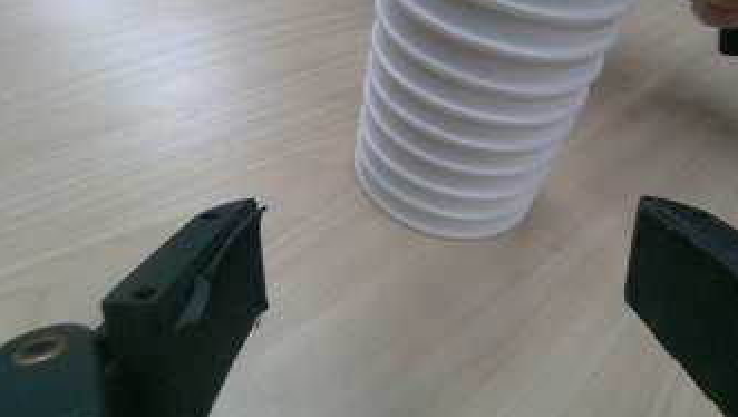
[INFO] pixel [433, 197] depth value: 19 cm.
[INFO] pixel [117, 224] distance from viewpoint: 19 cm.
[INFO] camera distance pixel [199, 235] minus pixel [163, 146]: -14 cm.
